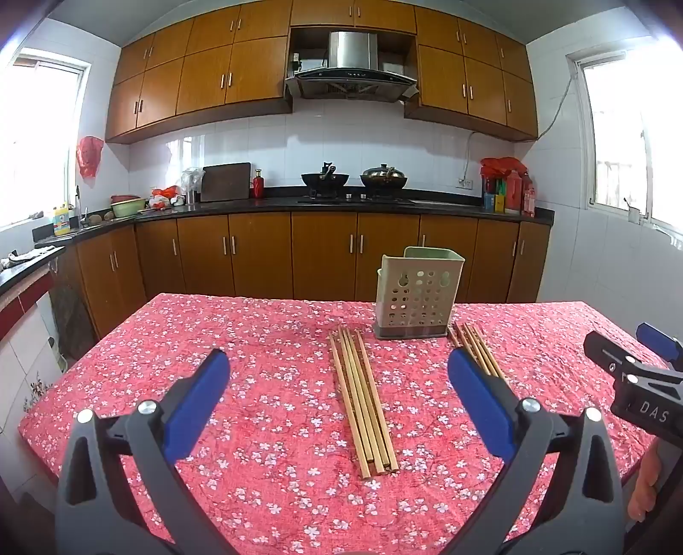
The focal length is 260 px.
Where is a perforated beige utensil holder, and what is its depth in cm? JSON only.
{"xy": [418, 284], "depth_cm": 39.1}
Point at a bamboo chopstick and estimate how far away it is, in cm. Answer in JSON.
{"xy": [337, 365], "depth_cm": 35.3}
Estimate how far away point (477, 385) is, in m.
0.083
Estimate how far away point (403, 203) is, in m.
1.584
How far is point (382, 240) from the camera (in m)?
1.524
